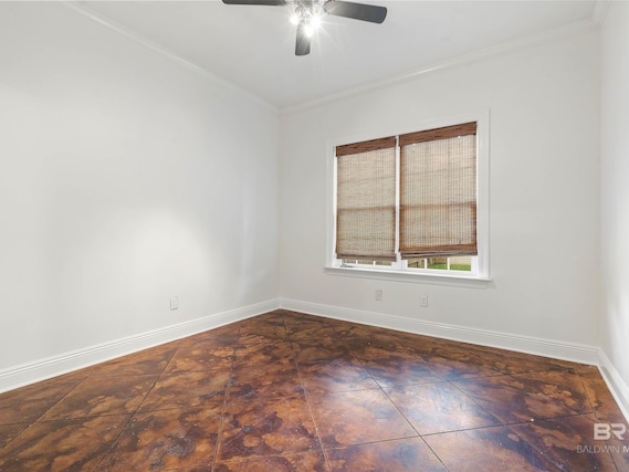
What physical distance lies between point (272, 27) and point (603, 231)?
3126mm

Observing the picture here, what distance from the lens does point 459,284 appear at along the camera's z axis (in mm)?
3114

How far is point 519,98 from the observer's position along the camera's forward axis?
283 centimetres

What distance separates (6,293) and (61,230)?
0.53 metres

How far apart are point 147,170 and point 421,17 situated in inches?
106

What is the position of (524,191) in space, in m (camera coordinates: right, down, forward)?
(1.87, -0.39, 2.80)

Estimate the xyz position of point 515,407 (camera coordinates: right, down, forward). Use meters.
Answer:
(1.22, 1.04, 1.91)

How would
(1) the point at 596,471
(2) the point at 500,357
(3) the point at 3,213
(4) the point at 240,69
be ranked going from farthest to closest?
1. (4) the point at 240,69
2. (2) the point at 500,357
3. (3) the point at 3,213
4. (1) the point at 596,471

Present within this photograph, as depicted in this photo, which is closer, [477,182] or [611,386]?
[611,386]

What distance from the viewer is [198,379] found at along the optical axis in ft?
7.55

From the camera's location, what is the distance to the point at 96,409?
190 cm

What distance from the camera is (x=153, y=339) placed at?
2969 mm

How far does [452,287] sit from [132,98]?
350 centimetres

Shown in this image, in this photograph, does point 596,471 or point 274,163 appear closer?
point 596,471

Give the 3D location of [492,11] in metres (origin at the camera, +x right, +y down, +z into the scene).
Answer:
(1.39, -1.76, 2.47)

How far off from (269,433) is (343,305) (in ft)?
7.54

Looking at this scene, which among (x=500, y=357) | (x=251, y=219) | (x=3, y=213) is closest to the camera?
(x=3, y=213)

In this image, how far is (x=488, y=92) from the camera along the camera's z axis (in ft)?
9.77

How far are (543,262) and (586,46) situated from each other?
1.78 metres

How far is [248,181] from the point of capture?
396 cm

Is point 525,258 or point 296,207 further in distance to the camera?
point 296,207

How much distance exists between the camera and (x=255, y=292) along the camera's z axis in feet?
13.4

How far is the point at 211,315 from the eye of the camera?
3.51 metres
